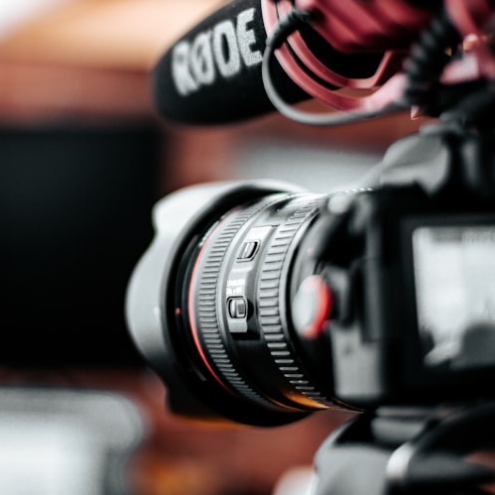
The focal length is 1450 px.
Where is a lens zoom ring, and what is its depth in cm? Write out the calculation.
Position in the image: (274, 307)
Opposite edges: (278, 227), (296, 390)
Size in pixels = sqrt((296 - 278)**2 + (390 - 227)**2) = 164 px
Physical size ~ 7.0 cm
Distance from the camera = focal length * physical size / size in pixels = 1450 * 7.0 / 164 = 61.9 cm
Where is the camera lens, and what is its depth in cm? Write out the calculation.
Position in the image: (251, 306)
Opposite edges: (243, 202), (257, 407)
Size in pixels = sqrt((257 - 243)**2 + (407 - 202)**2) = 205 px
Physical size ~ 9.2 cm
Distance from the camera = focal length * physical size / size in pixels = 1450 * 9.2 / 205 = 65.1 cm
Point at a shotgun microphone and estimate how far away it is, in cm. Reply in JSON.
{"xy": [394, 16], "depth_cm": 54.0}
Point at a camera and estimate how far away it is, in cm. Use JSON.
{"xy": [397, 285], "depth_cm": 53.1}
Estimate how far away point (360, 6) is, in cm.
54.5
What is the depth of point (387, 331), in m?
0.527
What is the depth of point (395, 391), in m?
0.528
